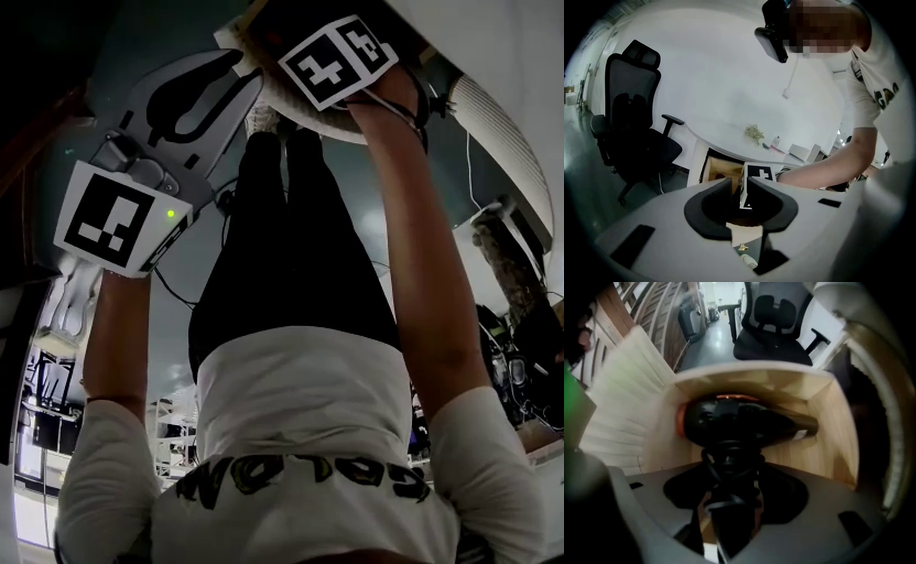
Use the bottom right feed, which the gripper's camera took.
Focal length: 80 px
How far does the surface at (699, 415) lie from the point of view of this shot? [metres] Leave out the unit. 0.103
